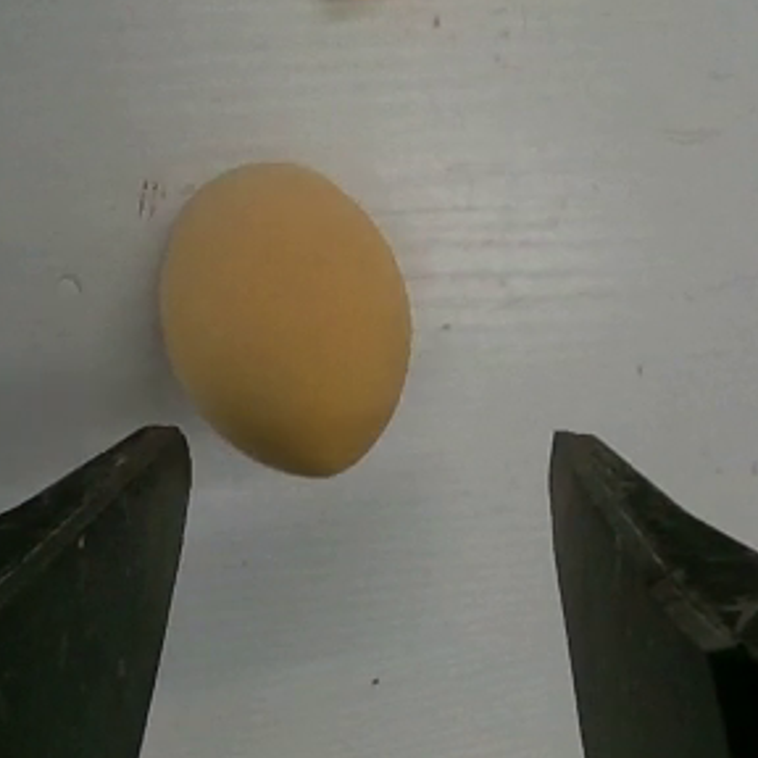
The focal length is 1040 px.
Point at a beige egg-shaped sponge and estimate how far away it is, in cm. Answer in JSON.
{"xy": [285, 319], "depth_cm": 15.1}
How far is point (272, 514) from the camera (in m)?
0.201
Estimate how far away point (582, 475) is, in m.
0.121
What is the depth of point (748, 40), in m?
0.196
